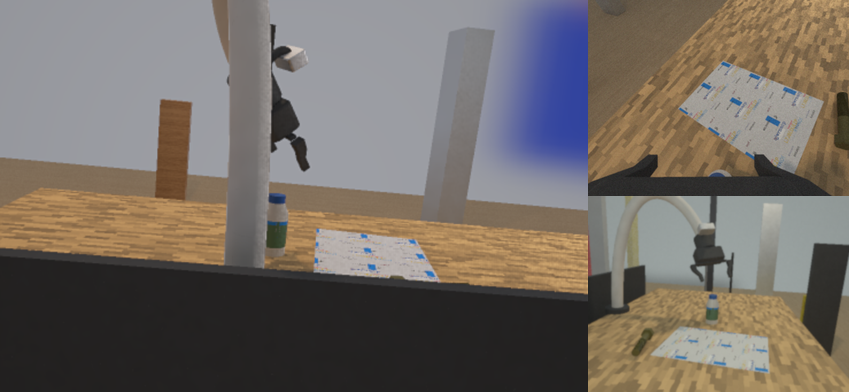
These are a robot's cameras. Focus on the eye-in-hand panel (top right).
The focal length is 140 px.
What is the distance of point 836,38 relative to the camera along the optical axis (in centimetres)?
46.1

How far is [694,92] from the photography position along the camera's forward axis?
40.8 cm

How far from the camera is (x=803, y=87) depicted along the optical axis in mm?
376

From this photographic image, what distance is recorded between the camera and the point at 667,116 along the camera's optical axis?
375 mm

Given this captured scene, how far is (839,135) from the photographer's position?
0.277 metres

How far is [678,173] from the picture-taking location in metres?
0.296

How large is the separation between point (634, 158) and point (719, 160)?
0.193 meters

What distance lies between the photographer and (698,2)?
7.563ft

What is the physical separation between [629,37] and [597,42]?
1.504 feet

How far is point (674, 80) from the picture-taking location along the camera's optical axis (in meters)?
0.444

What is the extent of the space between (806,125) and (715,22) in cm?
51.4

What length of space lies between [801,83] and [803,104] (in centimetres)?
6.8

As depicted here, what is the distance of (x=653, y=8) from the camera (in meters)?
2.378

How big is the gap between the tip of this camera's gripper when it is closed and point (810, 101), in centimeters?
31.7

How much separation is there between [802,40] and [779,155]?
388 millimetres

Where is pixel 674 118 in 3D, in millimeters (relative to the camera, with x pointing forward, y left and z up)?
(370, 112, -53)

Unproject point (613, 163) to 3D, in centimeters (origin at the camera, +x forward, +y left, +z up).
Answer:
(32.4, 23.5, -14.7)

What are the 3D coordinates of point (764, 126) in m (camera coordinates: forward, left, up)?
(0.329, -0.104, -0.066)

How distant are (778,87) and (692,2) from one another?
2.536m
